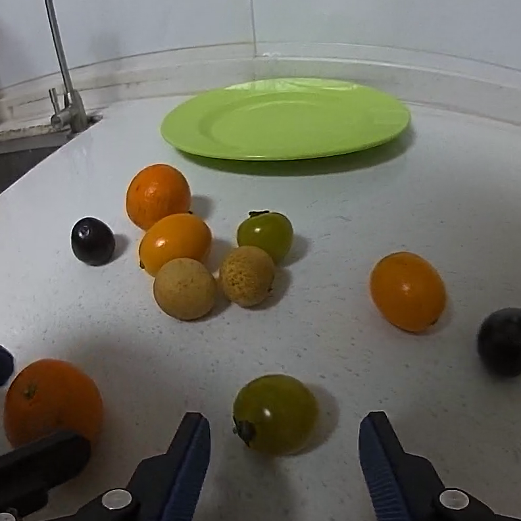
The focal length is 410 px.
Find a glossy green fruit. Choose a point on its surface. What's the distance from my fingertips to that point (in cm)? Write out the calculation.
Where the fingertips would meet: pixel (287, 424), depth ≈ 12.9 cm
Glossy green fruit: pixel (276, 414), depth ≈ 12.4 cm
Ahead = object depth − fingertip depth = 12.4 − 12.9 = -0.5 cm
Right of the fingertips ≈ -0.3 cm
Down from the fingertips ≈ -0.5 cm
Straight-line distance = √(ahead² + right² + down²) = √((-0.5)² + (-0.3)² + (-0.5)²) = 0.8 cm
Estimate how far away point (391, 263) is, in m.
0.167
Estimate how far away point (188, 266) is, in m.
0.173
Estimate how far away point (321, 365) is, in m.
0.164
